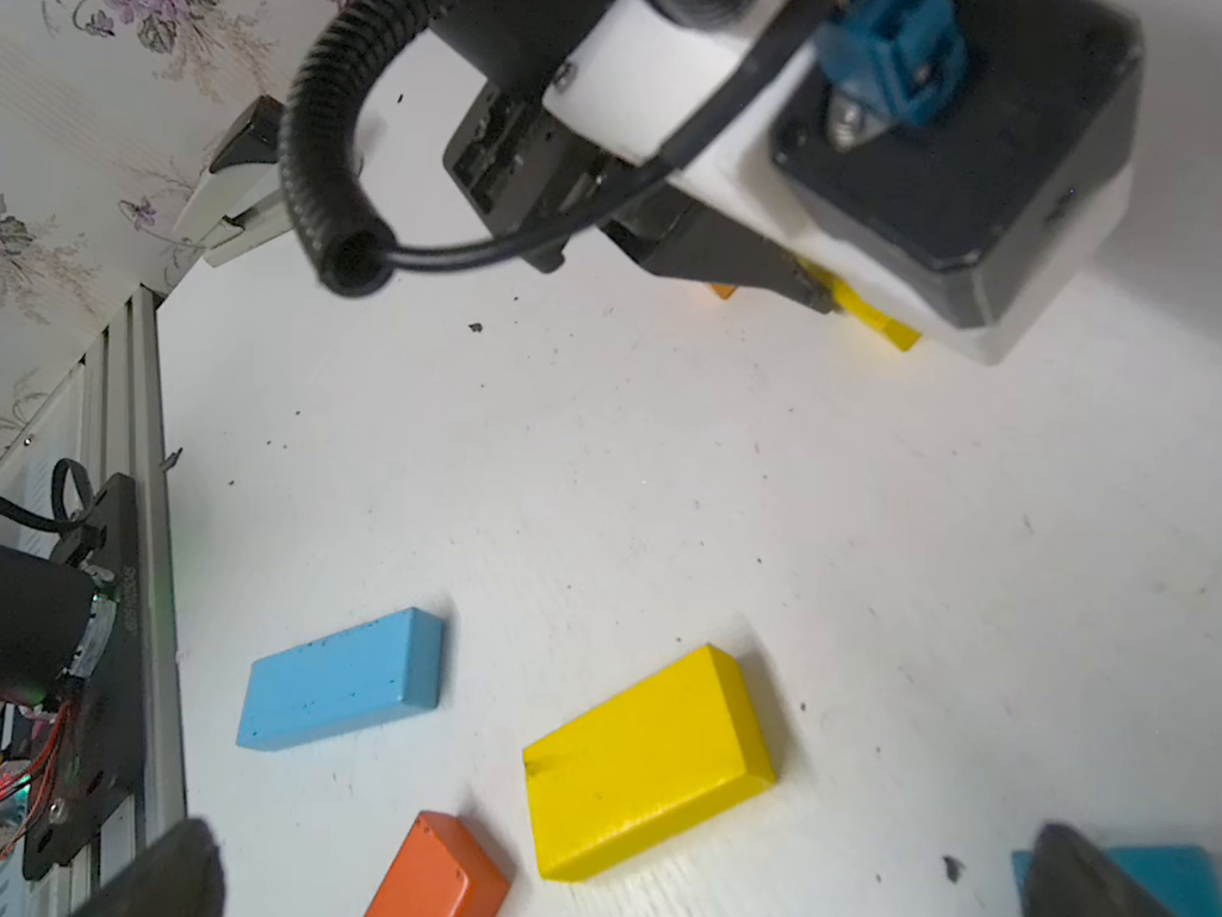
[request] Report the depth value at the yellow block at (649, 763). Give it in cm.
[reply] 19.0 centimetres.
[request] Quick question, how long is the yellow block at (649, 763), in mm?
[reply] 62 millimetres.
